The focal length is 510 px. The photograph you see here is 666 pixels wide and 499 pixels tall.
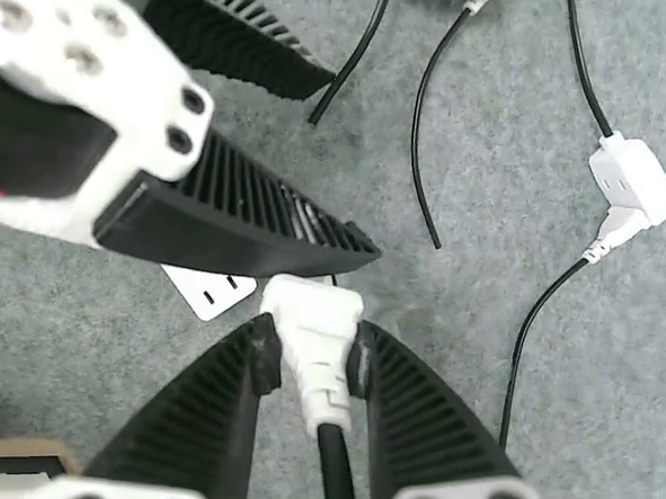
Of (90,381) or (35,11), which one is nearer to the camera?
(35,11)

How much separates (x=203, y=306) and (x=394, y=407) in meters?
0.144

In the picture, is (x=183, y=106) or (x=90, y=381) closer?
(x=183, y=106)

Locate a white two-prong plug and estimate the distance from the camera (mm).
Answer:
(310, 320), 120 mm

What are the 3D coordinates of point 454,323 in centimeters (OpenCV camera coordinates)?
(6.8, 4.2, 28.2)

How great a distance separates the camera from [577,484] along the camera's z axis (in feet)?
1.055

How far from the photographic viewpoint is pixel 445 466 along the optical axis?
0.269 feet

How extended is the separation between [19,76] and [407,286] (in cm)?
22.1

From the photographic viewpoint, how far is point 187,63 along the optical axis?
13.3 centimetres

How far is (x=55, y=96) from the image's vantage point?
0.077m

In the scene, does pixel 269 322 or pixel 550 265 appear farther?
pixel 550 265

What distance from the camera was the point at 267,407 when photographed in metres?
0.257

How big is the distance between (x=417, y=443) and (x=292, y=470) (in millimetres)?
197

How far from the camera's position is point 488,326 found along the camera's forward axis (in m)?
0.289

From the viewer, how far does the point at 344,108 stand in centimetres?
25.3

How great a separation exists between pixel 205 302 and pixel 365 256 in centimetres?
11.8

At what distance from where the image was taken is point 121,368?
0.772 ft

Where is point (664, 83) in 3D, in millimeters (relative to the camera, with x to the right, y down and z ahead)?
(204, -102, 309)
